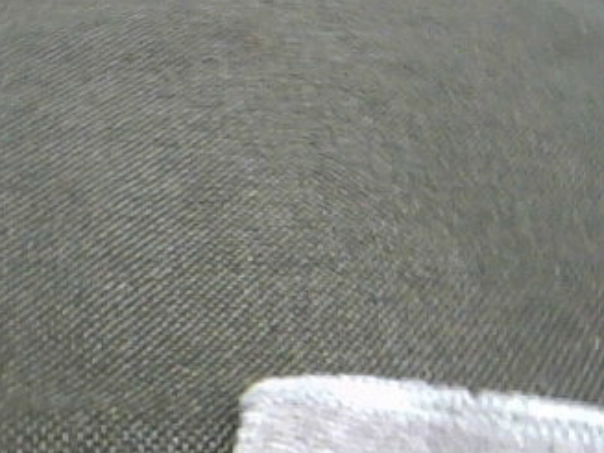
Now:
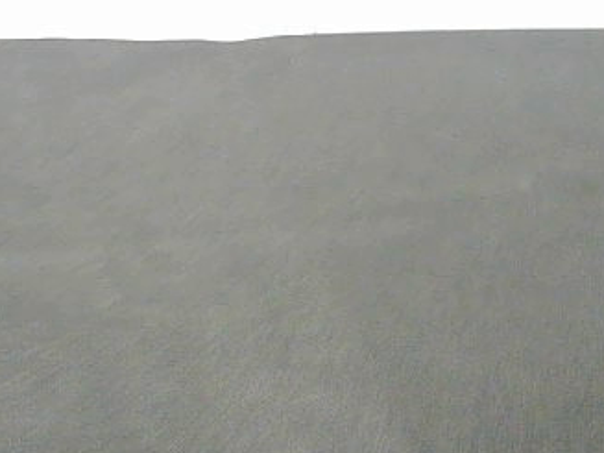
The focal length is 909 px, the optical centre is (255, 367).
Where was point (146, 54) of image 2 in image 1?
out of view
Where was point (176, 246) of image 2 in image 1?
out of view
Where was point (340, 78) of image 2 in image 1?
out of view
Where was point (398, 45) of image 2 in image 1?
out of view
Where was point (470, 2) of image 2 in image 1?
out of view
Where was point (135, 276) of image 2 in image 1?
out of view
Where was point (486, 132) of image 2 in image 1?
out of view
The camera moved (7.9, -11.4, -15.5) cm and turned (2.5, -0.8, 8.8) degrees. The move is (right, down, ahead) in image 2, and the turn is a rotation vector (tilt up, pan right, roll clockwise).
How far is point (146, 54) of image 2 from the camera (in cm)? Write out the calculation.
Same point in image 1: out of view, so can't triangulate
Depth ≈ 69.6 cm
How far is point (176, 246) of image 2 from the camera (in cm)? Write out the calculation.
Same point in image 1: out of view, so can't triangulate
Depth ≈ 53.3 cm
